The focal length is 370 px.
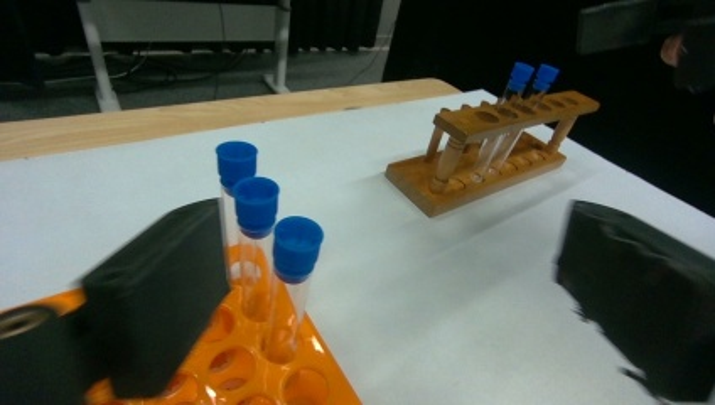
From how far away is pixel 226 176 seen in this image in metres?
0.148

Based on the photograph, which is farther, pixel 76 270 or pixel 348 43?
pixel 348 43

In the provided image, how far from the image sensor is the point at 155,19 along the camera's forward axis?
4.691ft

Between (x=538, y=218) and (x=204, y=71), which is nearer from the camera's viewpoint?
(x=538, y=218)

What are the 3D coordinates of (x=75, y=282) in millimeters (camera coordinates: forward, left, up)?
(215, 167, -47)

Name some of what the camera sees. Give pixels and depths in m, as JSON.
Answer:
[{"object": "wooden rack", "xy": [493, 152], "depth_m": 0.347}]

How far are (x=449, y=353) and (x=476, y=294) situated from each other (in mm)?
58

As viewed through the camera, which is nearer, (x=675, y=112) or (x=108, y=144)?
(x=108, y=144)

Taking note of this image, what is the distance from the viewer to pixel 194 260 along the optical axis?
0.070 meters

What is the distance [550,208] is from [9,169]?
476mm

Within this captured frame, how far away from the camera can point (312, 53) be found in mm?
2442

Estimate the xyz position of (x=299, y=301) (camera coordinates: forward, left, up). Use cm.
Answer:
(13.7, 2.2, -3.7)

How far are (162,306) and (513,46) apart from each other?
1.195m

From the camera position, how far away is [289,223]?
121 millimetres

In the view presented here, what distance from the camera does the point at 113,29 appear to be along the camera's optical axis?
1377 millimetres

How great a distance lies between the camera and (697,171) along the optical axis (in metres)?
0.751

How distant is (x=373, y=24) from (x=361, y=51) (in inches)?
7.75

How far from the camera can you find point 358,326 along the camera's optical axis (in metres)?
0.231
